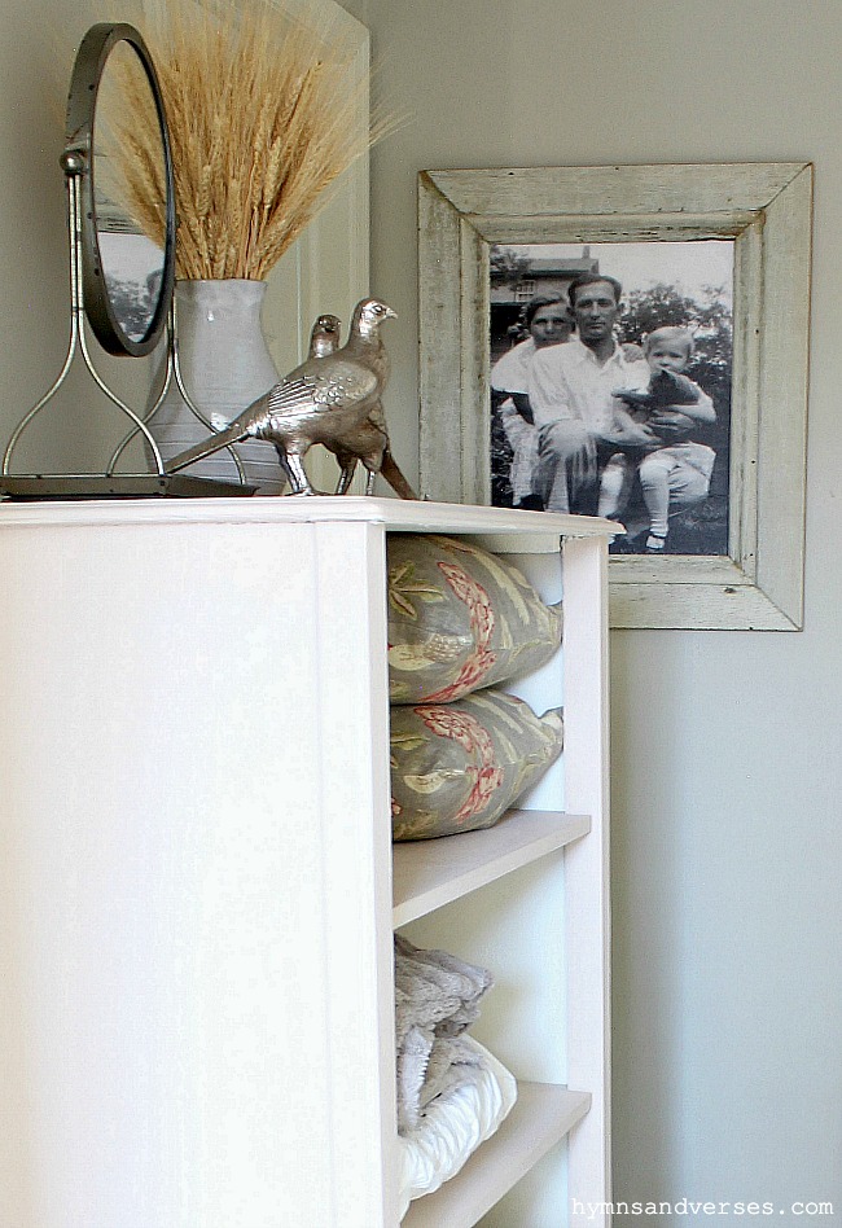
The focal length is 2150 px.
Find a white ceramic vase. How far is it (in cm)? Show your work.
Location: (219, 378)
Opposite edges: (219, 280), (222, 477)
Size in the image = √((222 - 219)² + (477 - 280)²) = 197 px
True size ≈ 19.8 cm
Depth = focal length · true size / size in the image = 2150 · 19.8 / 197 = 216.1 cm
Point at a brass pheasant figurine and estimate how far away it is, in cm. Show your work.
Location: (324, 407)
Opposite edges: (171, 472), (394, 314)
Size in the image = √((394 - 171)² + (472 - 314)²) = 273 px
True size ≈ 25.5 cm
Depth = focal length · true size / size in the image = 2150 · 25.5 / 273 = 200.8 cm
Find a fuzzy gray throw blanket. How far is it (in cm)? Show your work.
Location: (432, 1025)
Opposite edges: (413, 1128), (442, 952)
Size in the image = √((442 - 413)² + (1128 - 952)²) = 178 px
True size ≈ 18.1 cm
Depth = focal length · true size / size in the image = 2150 · 18.1 / 178 = 218.6 cm
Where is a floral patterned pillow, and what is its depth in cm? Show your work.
Location: (460, 619)
Opposite edges: (389, 588), (548, 658)
Size in the image = √((548 - 389)² + (658 - 588)²) = 174 px
True size ≈ 18.0 cm
Depth = focal length · true size / size in the image = 2150 · 18.0 / 174 = 222.4 cm
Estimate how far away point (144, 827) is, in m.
1.874
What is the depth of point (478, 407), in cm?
325.6
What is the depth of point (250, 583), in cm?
184.6
